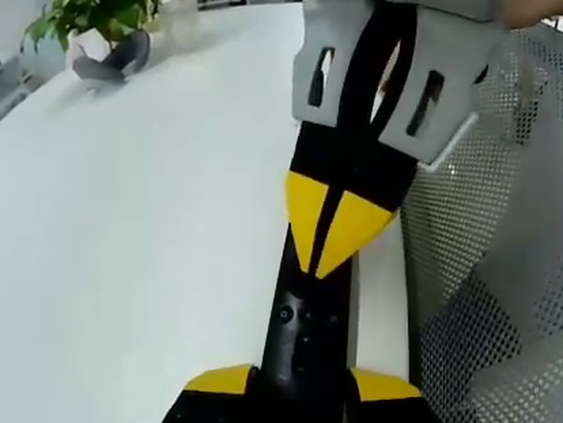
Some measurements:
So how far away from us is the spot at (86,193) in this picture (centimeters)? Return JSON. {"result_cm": 23.1}
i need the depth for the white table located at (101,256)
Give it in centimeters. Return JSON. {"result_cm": 18.0}
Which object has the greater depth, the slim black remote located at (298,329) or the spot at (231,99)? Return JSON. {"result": "spot at (231,99)"}
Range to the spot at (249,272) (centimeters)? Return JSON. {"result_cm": 16.5}
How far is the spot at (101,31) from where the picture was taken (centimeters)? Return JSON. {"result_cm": 42.6}
